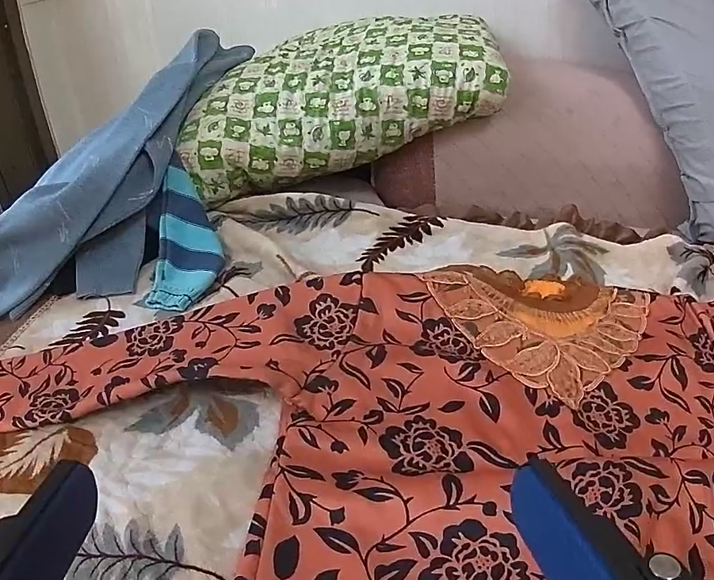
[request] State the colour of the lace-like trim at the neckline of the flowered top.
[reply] The trim at the neckline is light orange.
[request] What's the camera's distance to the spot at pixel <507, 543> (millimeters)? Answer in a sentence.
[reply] By my estimate, the spot at pixel <507, 543> is 298 millimeters from the camera.
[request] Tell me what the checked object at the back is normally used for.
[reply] It is a pillow, normally used for resting the head on.
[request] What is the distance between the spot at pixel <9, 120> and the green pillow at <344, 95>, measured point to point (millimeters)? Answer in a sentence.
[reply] The Euclidean distance from the spot at pixel <9, 120> to the green pillow at <344, 95> measures 885 millimeters.
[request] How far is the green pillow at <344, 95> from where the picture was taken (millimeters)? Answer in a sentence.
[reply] The z-distance from the camera to the green pillow at <344, 95> is 676 millimeters.
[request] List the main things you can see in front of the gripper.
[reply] There is a flowered long-sleeved top, a leaf-patterned blanket, a checked pillow, other cushions or pillows, and some blue clothing.
